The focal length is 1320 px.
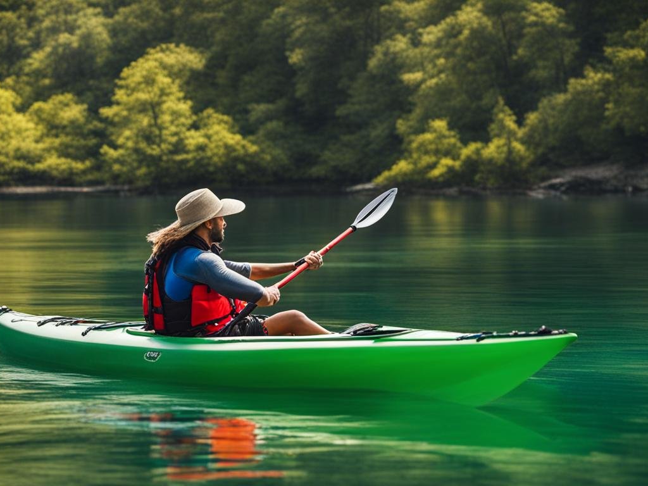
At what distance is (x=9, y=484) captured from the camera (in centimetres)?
667

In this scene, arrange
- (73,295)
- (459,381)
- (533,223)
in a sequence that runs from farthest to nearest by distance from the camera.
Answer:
(533,223) → (73,295) → (459,381)

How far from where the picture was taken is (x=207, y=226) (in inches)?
358

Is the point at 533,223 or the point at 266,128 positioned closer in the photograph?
the point at 533,223

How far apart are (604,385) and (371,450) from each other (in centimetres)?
274

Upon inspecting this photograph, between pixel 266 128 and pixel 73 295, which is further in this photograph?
pixel 266 128

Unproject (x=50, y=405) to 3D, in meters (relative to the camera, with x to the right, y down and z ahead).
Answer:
(-1.83, 1.09, 8.84)

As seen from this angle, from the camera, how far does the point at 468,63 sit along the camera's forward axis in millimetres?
61550

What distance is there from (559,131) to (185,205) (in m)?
49.9

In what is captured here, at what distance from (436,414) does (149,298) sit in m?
2.29

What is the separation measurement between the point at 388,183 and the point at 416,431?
5645 centimetres

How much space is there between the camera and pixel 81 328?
34.1ft

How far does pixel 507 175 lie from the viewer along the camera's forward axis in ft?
199

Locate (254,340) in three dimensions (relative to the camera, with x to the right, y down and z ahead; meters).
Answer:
(-0.48, 0.67, 9.13)

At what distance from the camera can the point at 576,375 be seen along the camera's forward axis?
32.7ft

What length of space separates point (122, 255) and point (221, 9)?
56.1 metres

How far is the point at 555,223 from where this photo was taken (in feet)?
111

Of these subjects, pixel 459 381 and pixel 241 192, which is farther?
pixel 241 192

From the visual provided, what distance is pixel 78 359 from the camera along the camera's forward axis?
10135mm

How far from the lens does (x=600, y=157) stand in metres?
60.6

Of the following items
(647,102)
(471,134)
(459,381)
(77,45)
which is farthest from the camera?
(77,45)

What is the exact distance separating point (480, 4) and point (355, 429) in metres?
55.9

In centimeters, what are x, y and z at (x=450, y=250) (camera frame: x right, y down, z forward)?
(233, 13, 2443)
